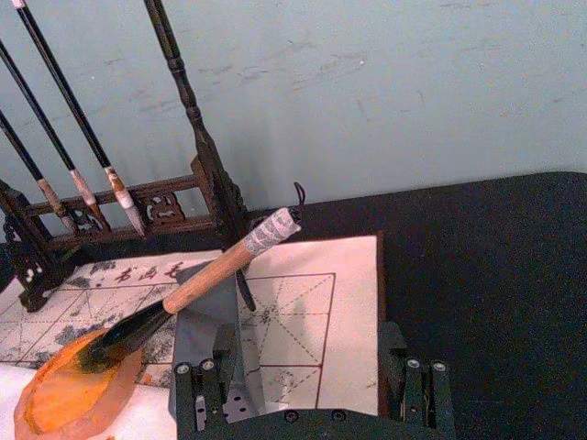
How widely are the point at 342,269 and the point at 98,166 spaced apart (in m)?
0.376

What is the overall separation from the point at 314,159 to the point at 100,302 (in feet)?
0.950

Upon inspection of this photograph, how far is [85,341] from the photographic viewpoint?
307 mm

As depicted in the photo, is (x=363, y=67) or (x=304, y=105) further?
(x=304, y=105)

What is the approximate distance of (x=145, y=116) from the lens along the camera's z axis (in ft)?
1.461

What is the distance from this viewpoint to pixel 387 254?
33.7cm

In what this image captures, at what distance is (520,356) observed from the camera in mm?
224

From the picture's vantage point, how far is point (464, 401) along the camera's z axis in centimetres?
21.1

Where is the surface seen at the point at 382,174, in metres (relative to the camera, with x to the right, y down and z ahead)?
(0.108, -0.054, 0.427)

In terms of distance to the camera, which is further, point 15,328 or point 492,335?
point 15,328

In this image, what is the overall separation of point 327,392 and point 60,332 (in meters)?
0.289

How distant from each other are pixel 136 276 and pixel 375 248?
0.895 feet

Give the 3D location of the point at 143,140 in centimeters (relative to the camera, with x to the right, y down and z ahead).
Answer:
(-19.1, -10.3, 46.4)

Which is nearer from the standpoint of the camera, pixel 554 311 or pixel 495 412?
pixel 495 412

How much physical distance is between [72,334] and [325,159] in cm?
32.7

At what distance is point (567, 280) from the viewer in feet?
0.851

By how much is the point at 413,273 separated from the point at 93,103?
424 millimetres

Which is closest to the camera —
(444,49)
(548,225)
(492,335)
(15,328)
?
(492,335)

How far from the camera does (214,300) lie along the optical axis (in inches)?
9.62

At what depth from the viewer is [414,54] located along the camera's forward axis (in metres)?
0.354

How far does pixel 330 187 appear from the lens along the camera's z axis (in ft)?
1.479

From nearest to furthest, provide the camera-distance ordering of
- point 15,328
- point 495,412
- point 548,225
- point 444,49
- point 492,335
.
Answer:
point 495,412, point 492,335, point 548,225, point 444,49, point 15,328

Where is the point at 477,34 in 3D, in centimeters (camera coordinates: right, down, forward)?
(17.4, -17.4, 33.5)
